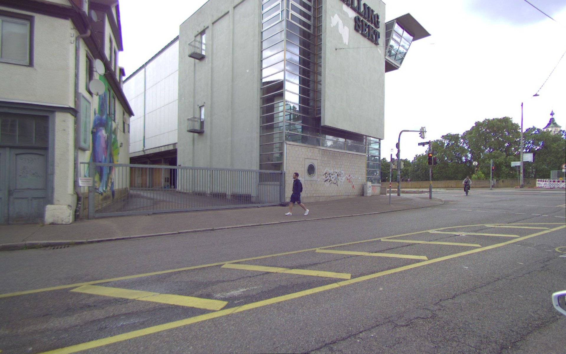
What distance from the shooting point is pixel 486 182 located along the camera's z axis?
4236 cm

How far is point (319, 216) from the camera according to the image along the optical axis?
476 inches

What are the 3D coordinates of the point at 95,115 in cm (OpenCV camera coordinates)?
(-873, -281, 1340)

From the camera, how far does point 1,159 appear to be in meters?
8.97

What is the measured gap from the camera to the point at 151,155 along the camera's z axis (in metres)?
42.4

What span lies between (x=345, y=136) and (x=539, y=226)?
48.4ft

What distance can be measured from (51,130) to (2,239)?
12.8 feet

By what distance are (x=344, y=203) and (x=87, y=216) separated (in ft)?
39.9

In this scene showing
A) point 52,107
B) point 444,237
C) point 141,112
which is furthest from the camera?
point 141,112

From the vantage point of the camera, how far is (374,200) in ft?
59.9

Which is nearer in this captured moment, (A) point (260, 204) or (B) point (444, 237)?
(B) point (444, 237)

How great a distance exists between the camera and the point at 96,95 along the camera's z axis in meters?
13.4

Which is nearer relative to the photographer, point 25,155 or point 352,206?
point 25,155

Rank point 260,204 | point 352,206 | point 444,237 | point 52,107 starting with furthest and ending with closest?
point 260,204 > point 352,206 > point 52,107 > point 444,237

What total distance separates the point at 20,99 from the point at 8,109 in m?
0.43

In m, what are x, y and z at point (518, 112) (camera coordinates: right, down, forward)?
(31.86, -8.72, 39.59)

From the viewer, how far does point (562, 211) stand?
11.6 metres

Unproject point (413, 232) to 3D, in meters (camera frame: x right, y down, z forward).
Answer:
(3.38, 1.36, 7.65)

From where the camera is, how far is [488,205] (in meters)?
14.5

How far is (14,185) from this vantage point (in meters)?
9.11

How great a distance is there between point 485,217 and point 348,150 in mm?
12891

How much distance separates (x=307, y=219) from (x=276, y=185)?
682 cm

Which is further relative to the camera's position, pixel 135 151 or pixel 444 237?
pixel 135 151
